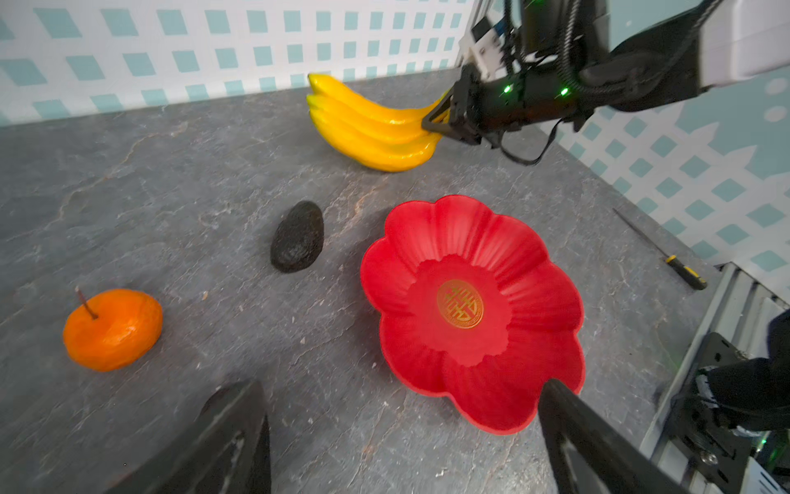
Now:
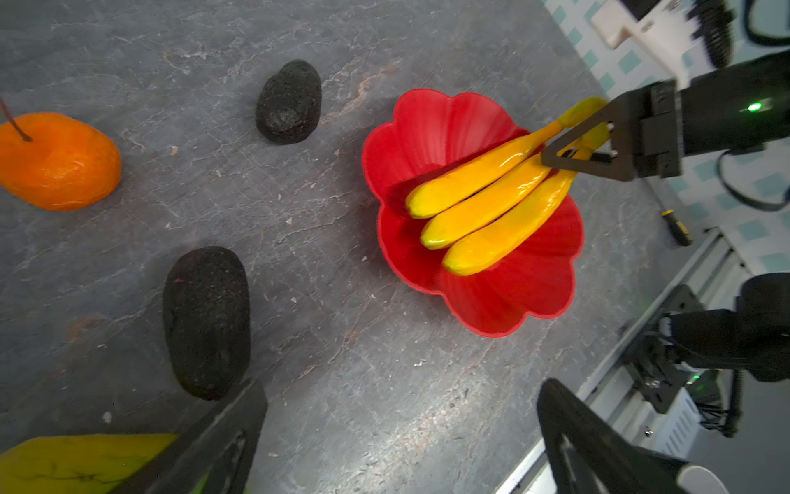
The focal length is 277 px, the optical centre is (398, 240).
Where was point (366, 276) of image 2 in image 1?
[377, 383]
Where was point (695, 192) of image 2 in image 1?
[694, 232]
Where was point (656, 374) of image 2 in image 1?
[709, 447]
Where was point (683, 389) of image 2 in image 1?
[752, 460]
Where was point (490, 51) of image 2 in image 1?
[465, 150]
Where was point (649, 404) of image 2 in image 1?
[715, 486]
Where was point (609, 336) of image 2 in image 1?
[644, 406]
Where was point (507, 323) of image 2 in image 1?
[524, 414]
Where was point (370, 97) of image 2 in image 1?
[365, 213]
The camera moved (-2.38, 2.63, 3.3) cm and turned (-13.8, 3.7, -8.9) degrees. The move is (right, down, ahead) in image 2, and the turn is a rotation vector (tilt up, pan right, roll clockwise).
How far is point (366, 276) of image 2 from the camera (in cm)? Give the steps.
In image 1: (377, 383)
Lens distortion: small, but non-square pixels can throw off triangulation
Depth by eye ≈ 26.3 cm
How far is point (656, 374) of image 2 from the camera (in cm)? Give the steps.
In image 1: (709, 447)
Lens distortion: small, but non-square pixels can throw off triangulation
Depth by eye ≈ 31.7 cm
